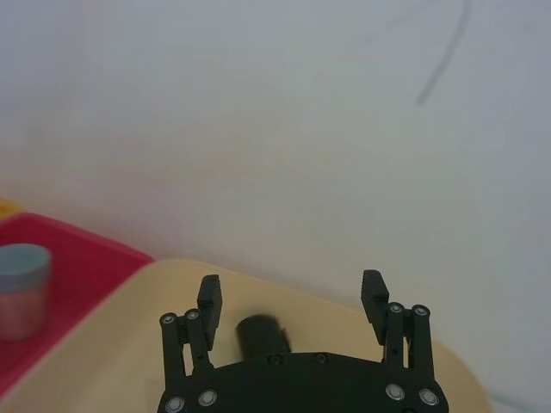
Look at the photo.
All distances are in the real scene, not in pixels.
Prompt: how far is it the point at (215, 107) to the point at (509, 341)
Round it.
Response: 18 inches

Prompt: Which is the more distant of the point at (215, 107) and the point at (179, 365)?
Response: the point at (215, 107)

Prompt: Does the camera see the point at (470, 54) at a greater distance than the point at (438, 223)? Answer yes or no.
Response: no

